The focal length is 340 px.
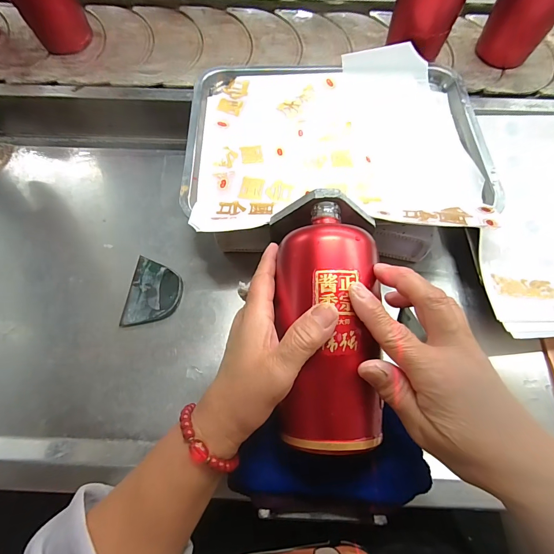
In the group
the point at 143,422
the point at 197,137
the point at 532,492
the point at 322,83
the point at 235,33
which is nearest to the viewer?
the point at 532,492

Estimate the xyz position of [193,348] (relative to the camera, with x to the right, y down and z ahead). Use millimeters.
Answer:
(-90, 77, 364)

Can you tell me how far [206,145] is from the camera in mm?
414

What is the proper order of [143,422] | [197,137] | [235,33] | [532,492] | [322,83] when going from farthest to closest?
1. [235,33]
2. [322,83]
3. [197,137]
4. [143,422]
5. [532,492]

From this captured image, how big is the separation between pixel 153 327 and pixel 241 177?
19.7 centimetres

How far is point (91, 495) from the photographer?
25.8 cm

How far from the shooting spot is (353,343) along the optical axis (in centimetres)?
23.1

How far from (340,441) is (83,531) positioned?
0.179 m

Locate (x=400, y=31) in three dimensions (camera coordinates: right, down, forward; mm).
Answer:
(172, -342, 488)

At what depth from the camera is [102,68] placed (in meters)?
0.526

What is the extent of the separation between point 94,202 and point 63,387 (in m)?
0.239

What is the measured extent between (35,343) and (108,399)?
0.369 ft

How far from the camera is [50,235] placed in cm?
43.9

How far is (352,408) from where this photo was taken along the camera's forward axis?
23.8cm

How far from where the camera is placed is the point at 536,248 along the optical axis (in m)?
0.404

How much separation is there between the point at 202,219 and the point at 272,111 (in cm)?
20.3

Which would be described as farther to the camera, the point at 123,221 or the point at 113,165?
the point at 113,165

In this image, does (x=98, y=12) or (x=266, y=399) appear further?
(x=98, y=12)

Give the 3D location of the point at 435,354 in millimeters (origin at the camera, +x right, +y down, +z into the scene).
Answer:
(98, 48, 208)

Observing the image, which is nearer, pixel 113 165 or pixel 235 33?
pixel 113 165

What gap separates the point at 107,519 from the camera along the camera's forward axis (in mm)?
221

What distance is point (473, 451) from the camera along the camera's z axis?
0.190 m

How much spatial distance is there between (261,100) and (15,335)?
41.0 centimetres
